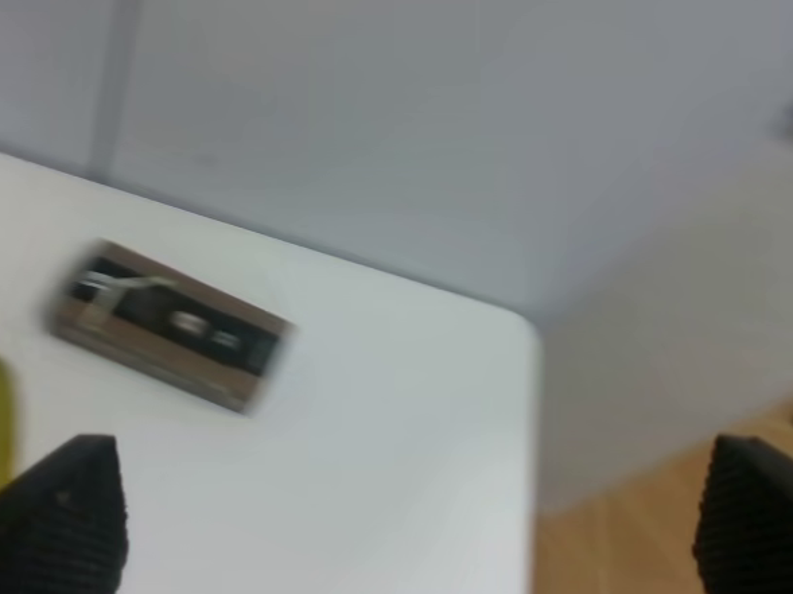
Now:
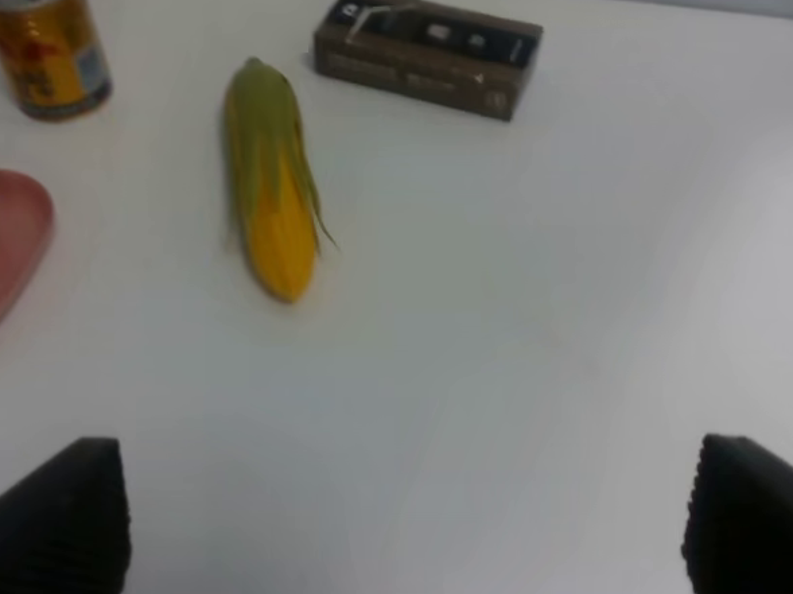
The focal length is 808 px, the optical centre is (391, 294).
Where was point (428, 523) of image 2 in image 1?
out of view
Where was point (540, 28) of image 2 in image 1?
[292, 326]
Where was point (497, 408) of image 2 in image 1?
out of view
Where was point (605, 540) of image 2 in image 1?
out of view
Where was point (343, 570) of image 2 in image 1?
out of view
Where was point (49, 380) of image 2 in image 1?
out of view
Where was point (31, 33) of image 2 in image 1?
out of view
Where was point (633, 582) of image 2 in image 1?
out of view
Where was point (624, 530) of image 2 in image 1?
out of view
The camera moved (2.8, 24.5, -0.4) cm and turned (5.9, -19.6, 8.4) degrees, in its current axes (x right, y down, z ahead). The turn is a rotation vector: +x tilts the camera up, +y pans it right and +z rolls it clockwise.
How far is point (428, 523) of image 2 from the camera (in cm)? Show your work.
Match in image 1: out of view, so can't triangulate
Depth by eye ≈ 35.9 cm
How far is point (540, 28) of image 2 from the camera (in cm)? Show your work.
Match in image 1: (292, 326)
Lens distortion: small
Without the rotation = (292, 326) rotated by (-5.9, 19.6, -8.4) degrees = (584, 406)
Parallax in y = 406 − 28 = 378 px
Pixels from centre = 406 − 294 = 112 px
Depth = (focal length × move down − pixels from centre × move ahead) / parallax = (808 × 24.5 − 112 × (-0.4)) / 378 = (19796 − (-44.8)) / 378 = 19840.8 / 378 = 52.5 cm
